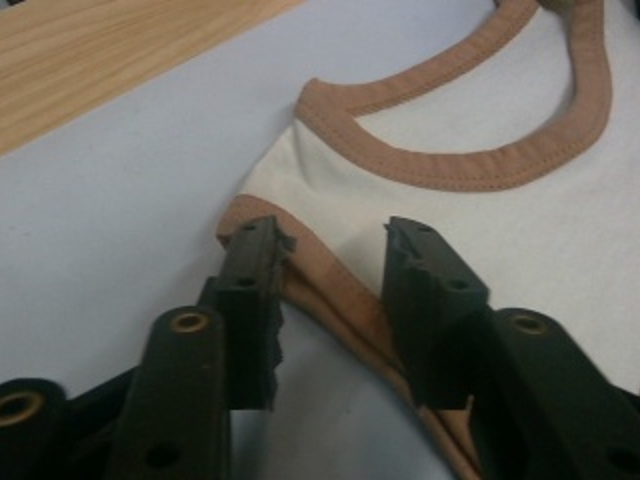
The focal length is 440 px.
Query: What's the as-the-crow-flies distance from point <609, 171> to point <29, 261>? Use mm. Reply in plain English.
Result: About 166 mm.
Query: What's the as-the-crow-flies distance from point <367, 105> to point <237, 53>? Use mm. Reply in plain English.
Result: About 50 mm.
Query: What's the as-the-crow-flies distance from point <243, 105> to point <139, 439>? Use mm. Reply in plain English.
Result: About 110 mm.
Query: Estimate how far from the lens point <367, 105> is. Use mm. Reply in plain English.
Result: The depth is 138 mm.
Query: Estimate how far from the lens point <29, 261> is. Use mm. Reply in plain English.
Result: Roughly 106 mm.
Query: Tell me how far into the scene point <243, 105> sits, measured from the camera. Use mm. Reply in plain English.
Result: Depth: 137 mm.
Query: How far is point <139, 439> from me, looking through this camera? Use mm. Reply in plain English.
Result: Around 49 mm.
